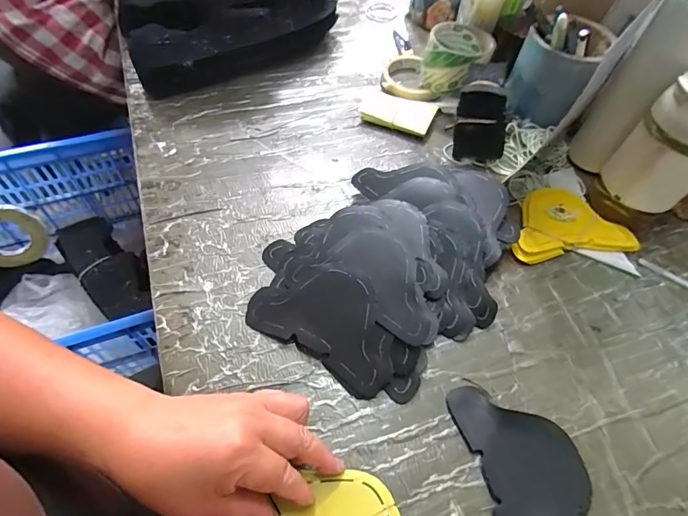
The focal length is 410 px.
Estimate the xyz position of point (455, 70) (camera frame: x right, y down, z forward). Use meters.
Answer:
(0.145, -0.245, 0.531)

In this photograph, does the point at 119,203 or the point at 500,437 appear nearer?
the point at 500,437

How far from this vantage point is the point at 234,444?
24.5 centimetres

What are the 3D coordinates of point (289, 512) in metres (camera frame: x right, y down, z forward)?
(-0.039, 0.181, 0.290)

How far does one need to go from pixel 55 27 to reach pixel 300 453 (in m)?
0.85

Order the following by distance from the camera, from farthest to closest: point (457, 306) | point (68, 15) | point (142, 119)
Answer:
point (68, 15) > point (142, 119) > point (457, 306)

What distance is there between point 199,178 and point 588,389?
1.470 feet

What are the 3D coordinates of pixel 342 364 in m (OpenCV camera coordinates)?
(-0.001, 0.091, 0.347)

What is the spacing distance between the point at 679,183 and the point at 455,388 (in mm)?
314

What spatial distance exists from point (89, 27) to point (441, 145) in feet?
2.24

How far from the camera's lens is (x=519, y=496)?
306 millimetres

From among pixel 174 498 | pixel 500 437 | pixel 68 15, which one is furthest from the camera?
pixel 68 15

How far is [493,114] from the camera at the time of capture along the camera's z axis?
0.46 m

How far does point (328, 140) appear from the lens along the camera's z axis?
521 mm

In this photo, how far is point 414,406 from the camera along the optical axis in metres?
0.34

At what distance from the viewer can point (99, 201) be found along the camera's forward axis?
0.83 meters

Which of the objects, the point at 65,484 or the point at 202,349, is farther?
the point at 202,349

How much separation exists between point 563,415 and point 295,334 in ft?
0.79

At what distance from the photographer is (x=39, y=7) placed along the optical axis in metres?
0.70

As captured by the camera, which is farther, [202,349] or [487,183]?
[487,183]

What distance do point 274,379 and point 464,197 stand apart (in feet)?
0.87

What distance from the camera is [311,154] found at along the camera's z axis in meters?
0.50

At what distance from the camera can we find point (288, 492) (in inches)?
10.49
